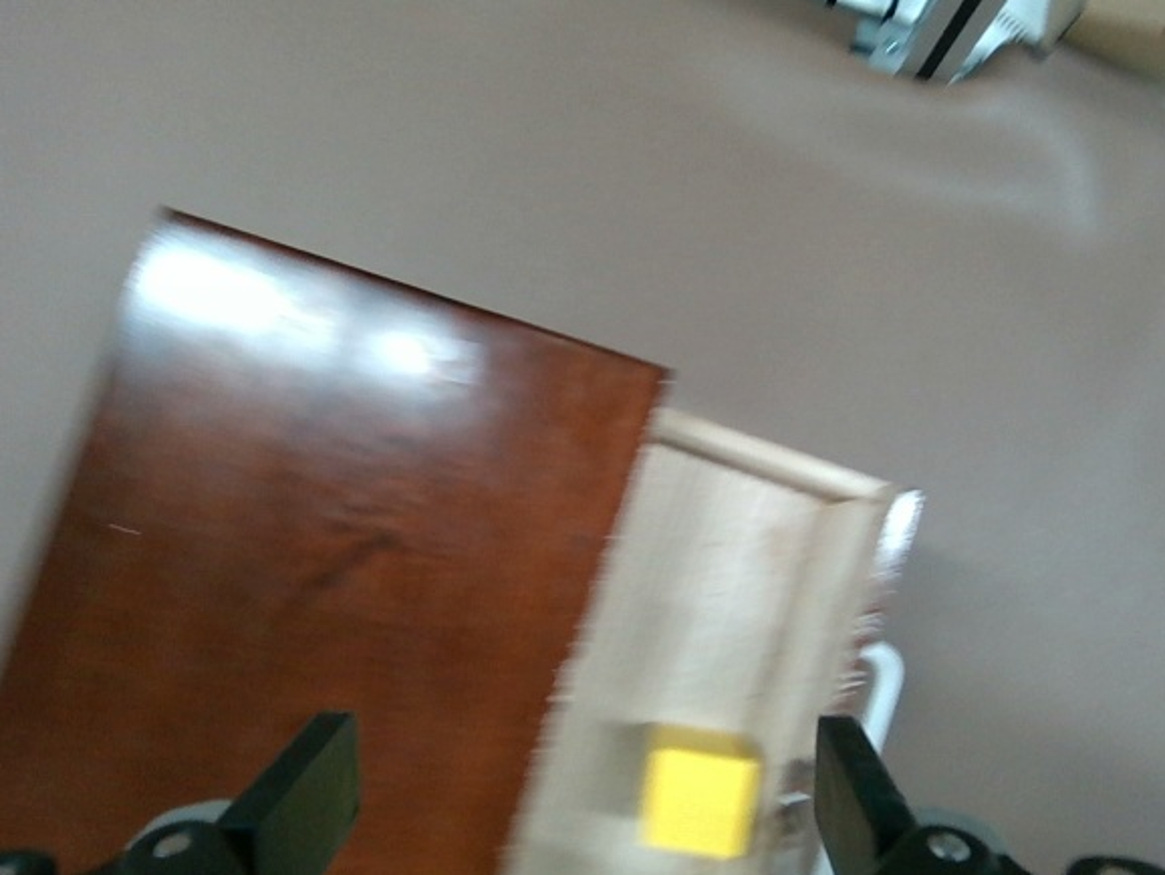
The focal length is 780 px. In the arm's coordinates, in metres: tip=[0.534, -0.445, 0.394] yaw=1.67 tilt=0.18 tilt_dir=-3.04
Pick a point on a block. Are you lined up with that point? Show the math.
Block: at (702, 799)
Spot straight below the gripper: (619, 617)
Error right in the image ≈ 0.041 m
Error up in the image ≈ -0.085 m
Image right, in the arm's axes = (cos(yaw), sin(yaw)) = (cos(1.67), sin(1.67)) = (-0.099, 0.995)
Image up, in the arm's axes = (-sin(yaw), cos(yaw)) = (-0.995, -0.099)
Move = error right × image right + error up × image up = 0.041 × (-0.099, 0.995) + (-0.085) × (-0.995, -0.099) = (0.081, 0.049) m
Target = tip + move = (0.534, -0.445) + (0.081, 0.049) = (0.615, -0.396) m
Length of the move = √(0.081² + 0.049²) = 0.095 m
Lined up (within 0.02 m)? 0.095 ≥ 0.02, so no
